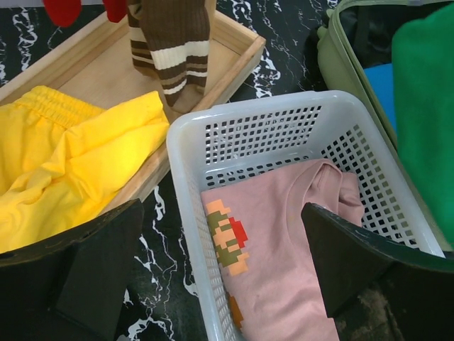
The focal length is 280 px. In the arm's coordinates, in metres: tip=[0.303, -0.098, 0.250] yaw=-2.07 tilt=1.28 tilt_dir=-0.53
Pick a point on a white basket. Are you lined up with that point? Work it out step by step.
White basket: pixel (228, 143)
Going straight down, the gripper lands at: (207, 250)
Offset right in the picture ~ 0.026 m
Offset up in the picture ~ 0.149 m
Picture right, in the arm's axes = (cos(yaw), sin(yaw)) = (cos(-2.07), sin(-2.07)) = (-0.479, -0.878)
Picture up, in the arm's axes = (-sin(yaw), cos(yaw)) = (0.878, -0.479)
Move = offset right * picture right + offset up * picture up = 0.026 * (-0.479, -0.878) + 0.149 * (0.878, -0.479) = (0.118, -0.094) m
Target = tip + move = (0.303, -0.098) + (0.118, -0.094) = (0.421, -0.192) m
Distance to move = sqrt(0.118**2 + (-0.094)**2) = 0.151 m
Lined up (within 0.02 m)? 0.151 >= 0.02, so no
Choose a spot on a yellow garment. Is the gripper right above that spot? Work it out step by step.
Yellow garment: pixel (69, 152)
Going straight down, the gripper lands at: (207, 250)
Offset right in the picture ~ -0.162 m
Offset up in the picture ~ 0.104 m
Picture right, in the arm's axes = (cos(yaw), sin(yaw)) = (cos(-2.07), sin(-2.07)) = (-0.479, -0.878)
Picture up, in the arm's axes = (-sin(yaw), cos(yaw)) = (0.878, -0.479)
Move = offset right * picture right + offset up * picture up = -0.162 * (-0.479, -0.878) + 0.104 * (0.878, -0.479) = (0.169, 0.092) m
Target = tip + move = (0.303, -0.098) + (0.169, 0.092) = (0.472, -0.006) m
Distance to move = sqrt(0.169**2 + 0.092**2) = 0.192 m
Lined up (within 0.02 m)? 0.192 >= 0.02, so no
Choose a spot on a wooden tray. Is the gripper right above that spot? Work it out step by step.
Wooden tray: pixel (90, 67)
Going straight down, the gripper lands at: (207, 250)
Offset right in the picture ~ -0.199 m
Offset up in the picture ~ 0.294 m
Picture right, in the arm's axes = (cos(yaw), sin(yaw)) = (cos(-2.07), sin(-2.07)) = (-0.479, -0.878)
Picture up, in the arm's axes = (-sin(yaw), cos(yaw)) = (0.878, -0.479)
Move = offset right * picture right + offset up * picture up = -0.199 * (-0.479, -0.878) + 0.294 * (0.878, -0.479) = (0.353, 0.034) m
Target = tip + move = (0.303, -0.098) + (0.353, 0.034) = (0.656, -0.064) m
Distance to move = sqrt(0.353**2 + 0.034**2) = 0.355 m
Lined up (within 0.02 m)? 0.355 >= 0.02, so no
